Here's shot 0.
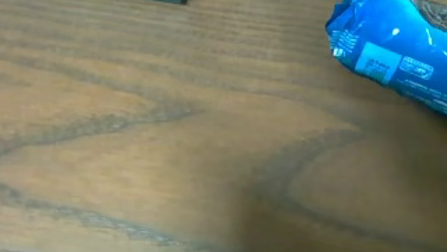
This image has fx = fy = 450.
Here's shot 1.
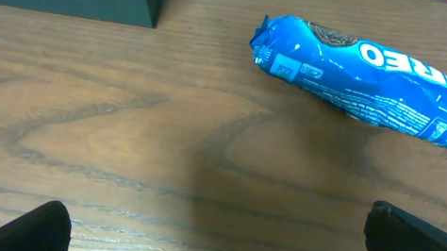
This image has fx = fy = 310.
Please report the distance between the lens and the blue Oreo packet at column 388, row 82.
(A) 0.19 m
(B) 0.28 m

A

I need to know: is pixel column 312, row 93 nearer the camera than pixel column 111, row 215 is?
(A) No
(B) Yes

A

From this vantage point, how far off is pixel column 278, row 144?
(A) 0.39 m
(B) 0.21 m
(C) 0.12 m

B

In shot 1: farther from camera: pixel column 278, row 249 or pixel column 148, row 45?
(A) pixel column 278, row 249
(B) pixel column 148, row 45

B

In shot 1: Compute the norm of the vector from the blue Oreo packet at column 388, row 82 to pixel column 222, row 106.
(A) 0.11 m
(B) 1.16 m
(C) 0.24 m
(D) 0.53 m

A

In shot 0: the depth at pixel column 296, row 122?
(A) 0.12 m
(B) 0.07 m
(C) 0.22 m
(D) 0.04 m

C

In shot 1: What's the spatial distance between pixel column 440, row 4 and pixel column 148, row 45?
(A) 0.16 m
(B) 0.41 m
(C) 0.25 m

C

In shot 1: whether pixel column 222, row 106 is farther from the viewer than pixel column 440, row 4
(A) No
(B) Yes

A

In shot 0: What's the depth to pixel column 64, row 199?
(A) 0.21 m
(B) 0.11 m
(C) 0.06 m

A

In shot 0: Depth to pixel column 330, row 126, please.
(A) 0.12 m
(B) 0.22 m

B

